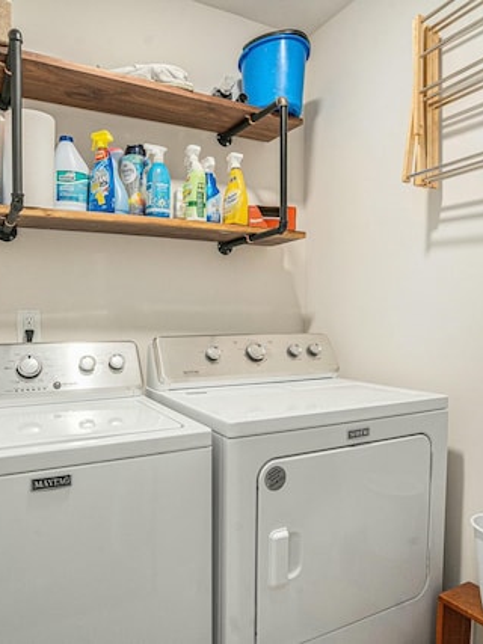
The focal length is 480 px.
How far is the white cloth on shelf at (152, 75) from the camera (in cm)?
166.5
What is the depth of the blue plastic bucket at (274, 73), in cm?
181.2
